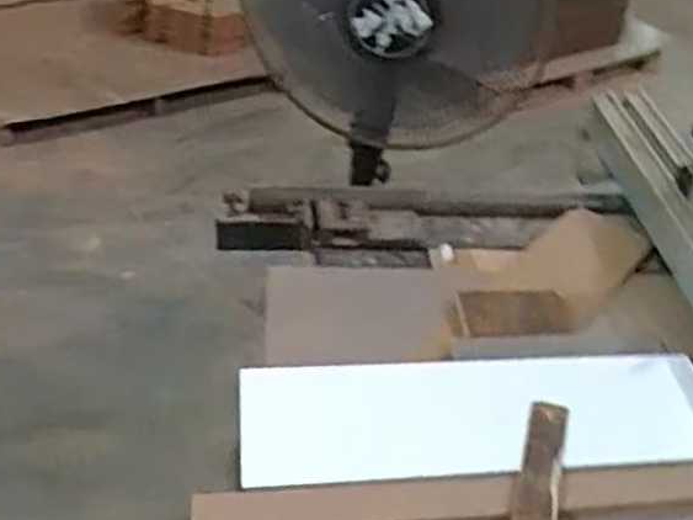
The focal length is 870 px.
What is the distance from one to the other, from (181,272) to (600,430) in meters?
1.60

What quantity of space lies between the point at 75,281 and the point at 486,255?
1.47m

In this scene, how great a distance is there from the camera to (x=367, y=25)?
3.726ft

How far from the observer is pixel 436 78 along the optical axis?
208.7cm

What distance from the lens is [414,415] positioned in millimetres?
848

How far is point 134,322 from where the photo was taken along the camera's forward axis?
218.9 cm

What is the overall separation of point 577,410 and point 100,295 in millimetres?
1603

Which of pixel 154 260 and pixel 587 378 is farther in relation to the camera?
pixel 154 260

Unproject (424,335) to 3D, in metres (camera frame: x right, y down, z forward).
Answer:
(0.092, 0.089, 1.024)

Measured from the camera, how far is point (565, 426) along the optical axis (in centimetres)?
84.2

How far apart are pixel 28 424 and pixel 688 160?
1613 millimetres

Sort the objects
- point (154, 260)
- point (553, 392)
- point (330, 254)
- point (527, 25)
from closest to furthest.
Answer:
point (553, 392) < point (330, 254) < point (527, 25) < point (154, 260)

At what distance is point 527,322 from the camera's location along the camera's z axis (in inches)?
38.08

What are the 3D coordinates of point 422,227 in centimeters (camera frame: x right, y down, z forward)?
(10.1, -4.3, 114.4)

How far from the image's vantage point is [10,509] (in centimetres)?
175.0

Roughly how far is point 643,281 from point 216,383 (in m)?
1.25

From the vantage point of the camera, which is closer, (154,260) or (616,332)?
(616,332)

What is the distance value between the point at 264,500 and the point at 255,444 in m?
0.06

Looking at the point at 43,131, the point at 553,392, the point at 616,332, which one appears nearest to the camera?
the point at 553,392

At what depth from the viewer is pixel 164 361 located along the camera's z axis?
2.13 metres

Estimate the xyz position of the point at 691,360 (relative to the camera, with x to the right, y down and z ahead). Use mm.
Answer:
(381, 111, 935)

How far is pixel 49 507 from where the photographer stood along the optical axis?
1747 millimetres

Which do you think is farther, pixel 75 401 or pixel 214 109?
pixel 214 109
